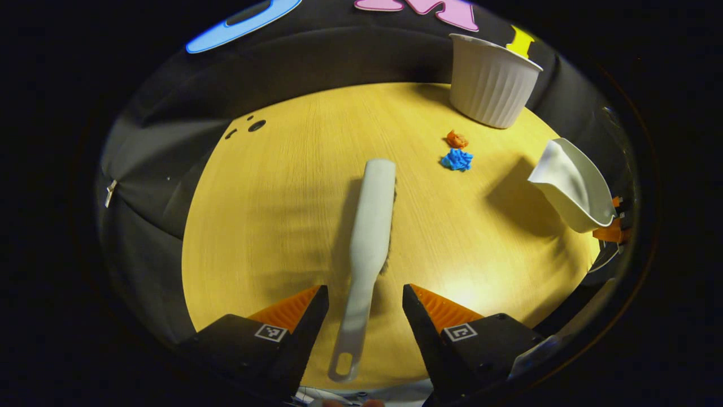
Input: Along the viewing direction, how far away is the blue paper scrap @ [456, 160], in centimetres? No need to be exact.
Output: 23 centimetres.
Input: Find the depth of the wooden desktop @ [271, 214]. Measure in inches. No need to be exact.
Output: Approximately 9 inches.
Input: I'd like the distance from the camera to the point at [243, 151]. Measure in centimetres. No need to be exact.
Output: Somewhere near 30 centimetres.
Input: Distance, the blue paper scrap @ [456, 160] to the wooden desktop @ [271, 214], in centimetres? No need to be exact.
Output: Straight line: 28 centimetres.
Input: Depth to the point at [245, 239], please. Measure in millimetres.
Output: I'd estimate 216 millimetres.
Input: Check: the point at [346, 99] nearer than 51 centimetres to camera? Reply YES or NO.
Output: YES.
